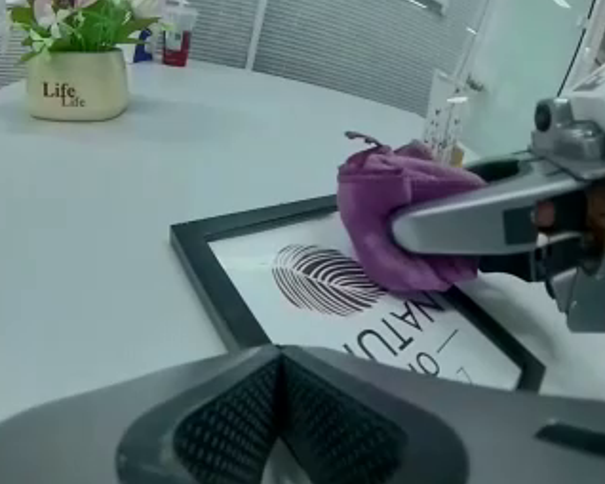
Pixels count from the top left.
The distance between the lens and point (61, 71) is 21.0 cm.
Out of point (303, 441) and point (413, 201), closest to the camera is point (303, 441).
Measured point to point, point (415, 100) and point (341, 44) are 50.7 cm apart.
Point (147, 168) and point (303, 441) are 22.8 cm apart.
Of point (495, 229) and point (415, 100), the shallower in depth is point (495, 229).
From where the picture was taken, point (341, 44) is about 112.1 cm away.
